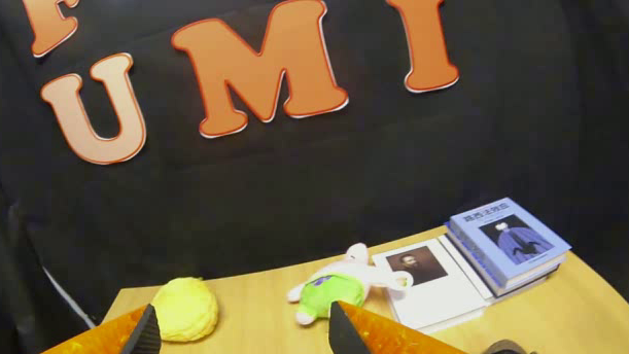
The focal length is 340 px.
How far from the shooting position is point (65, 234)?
82.2 centimetres

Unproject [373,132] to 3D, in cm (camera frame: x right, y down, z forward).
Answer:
(14.5, -12.2, 80.8)

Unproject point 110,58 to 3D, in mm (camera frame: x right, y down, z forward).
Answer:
(-485, -341, 669)

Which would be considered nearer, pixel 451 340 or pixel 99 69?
pixel 451 340

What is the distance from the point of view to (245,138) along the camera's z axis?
30.69 inches

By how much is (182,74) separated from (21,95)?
519 mm

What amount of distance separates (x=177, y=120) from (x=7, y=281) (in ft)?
2.421

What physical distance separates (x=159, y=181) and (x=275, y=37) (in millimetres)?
502

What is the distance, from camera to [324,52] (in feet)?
2.384

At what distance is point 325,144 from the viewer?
0.807 m

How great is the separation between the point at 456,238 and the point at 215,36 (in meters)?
0.746

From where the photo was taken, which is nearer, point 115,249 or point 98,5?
point 98,5

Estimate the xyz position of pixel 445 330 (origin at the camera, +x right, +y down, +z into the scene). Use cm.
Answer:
(25.2, 31.2, 52.1)

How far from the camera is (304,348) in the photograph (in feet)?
1.780

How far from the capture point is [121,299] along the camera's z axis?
28.75 inches

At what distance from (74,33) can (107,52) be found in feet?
0.430

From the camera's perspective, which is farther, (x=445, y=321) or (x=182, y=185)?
(x=182, y=185)

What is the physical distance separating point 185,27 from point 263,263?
73.7cm

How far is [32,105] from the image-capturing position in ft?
2.244

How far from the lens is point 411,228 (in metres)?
0.915

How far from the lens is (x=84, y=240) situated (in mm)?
837
